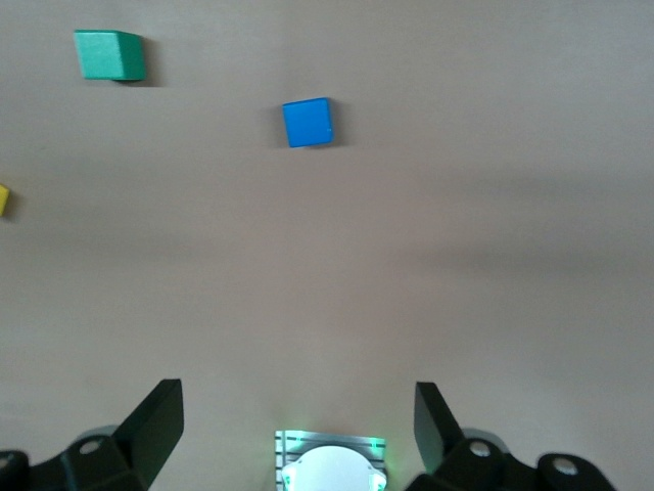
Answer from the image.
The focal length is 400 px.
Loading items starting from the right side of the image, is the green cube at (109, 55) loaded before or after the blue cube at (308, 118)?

after

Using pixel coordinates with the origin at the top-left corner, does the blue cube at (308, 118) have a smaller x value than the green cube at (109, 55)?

no

